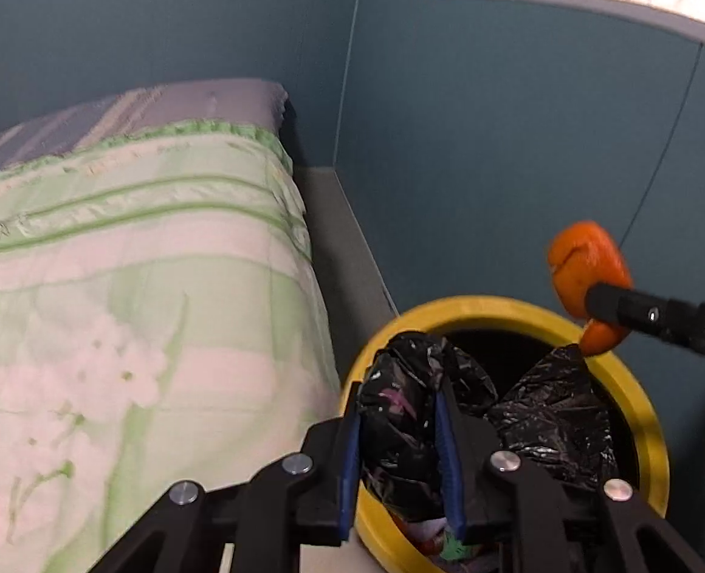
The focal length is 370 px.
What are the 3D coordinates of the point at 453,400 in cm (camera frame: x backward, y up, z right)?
(-9.9, -3.2, 2.8)

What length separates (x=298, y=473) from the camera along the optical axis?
0.076m

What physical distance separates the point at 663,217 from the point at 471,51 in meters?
0.489

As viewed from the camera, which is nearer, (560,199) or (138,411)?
(138,411)

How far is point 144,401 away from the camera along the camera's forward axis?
237 millimetres

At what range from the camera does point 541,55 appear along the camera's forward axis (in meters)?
0.413

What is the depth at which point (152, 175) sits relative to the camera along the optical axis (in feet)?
1.648

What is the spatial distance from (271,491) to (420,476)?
4.3 centimetres

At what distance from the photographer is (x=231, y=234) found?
401 millimetres

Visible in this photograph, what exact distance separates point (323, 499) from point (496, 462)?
0.128 ft

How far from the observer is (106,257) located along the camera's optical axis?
367 millimetres

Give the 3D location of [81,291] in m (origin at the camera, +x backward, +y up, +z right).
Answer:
(-0.330, -0.002, -0.299)

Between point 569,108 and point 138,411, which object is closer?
point 138,411

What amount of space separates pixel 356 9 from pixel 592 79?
4.415 ft

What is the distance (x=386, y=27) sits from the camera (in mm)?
980

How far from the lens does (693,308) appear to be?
97 mm

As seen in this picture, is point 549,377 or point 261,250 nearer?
point 549,377

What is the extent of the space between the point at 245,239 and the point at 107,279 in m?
0.164

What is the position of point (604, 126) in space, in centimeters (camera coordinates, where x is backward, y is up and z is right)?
(-33.7, 19.4, 28.9)

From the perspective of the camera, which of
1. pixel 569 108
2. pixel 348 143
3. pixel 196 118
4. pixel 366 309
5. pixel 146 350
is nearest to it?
pixel 146 350

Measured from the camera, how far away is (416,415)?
0.099 metres

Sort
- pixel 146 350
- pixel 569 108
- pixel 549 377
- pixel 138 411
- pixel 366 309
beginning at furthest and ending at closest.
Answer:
pixel 366 309, pixel 569 108, pixel 146 350, pixel 138 411, pixel 549 377

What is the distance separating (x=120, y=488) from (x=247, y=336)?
16.3 cm
